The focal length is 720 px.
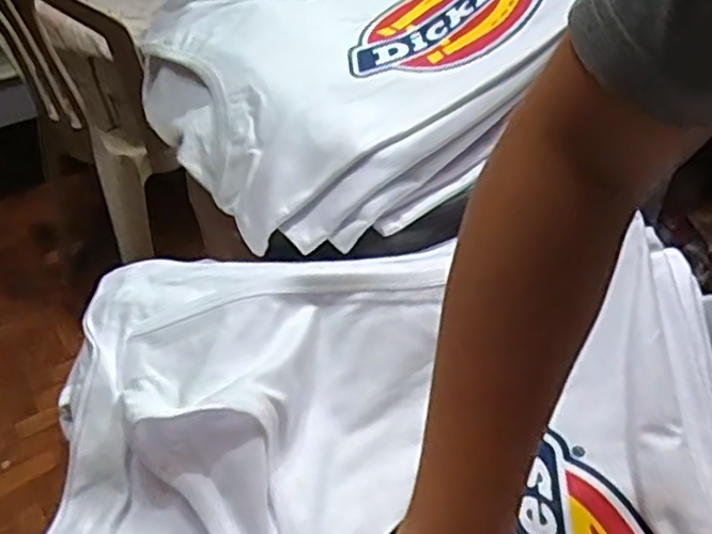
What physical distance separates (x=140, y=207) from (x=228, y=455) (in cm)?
109.0

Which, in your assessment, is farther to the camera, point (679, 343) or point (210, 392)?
point (679, 343)

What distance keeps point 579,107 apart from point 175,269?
1.057 ft

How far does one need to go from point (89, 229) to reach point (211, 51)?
128.5 centimetres

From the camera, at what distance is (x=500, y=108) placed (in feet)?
1.900

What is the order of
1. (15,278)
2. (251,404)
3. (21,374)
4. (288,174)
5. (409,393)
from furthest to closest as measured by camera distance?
(15,278), (21,374), (288,174), (409,393), (251,404)

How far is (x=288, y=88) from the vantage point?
1.941ft

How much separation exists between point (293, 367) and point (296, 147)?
19.1 cm

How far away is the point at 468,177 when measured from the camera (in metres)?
0.580

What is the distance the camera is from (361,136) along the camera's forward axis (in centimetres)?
54.8

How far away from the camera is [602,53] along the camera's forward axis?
27.6 centimetres

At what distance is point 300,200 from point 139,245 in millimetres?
1034

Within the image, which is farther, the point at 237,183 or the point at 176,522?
the point at 237,183

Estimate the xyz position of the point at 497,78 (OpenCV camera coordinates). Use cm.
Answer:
(11.2, -15.0, 57.8)

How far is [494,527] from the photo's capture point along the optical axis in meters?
0.329

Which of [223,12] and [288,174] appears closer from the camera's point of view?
[288,174]

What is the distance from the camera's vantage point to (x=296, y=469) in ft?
1.397

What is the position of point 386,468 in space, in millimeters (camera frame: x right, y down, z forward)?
(17, 118, 444)

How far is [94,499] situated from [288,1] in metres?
0.521

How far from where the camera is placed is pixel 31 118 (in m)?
1.675

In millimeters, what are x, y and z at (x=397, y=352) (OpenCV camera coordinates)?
(25, 54, 474)

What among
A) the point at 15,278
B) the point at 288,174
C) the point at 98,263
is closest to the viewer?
the point at 288,174

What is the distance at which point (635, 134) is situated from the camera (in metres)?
0.301
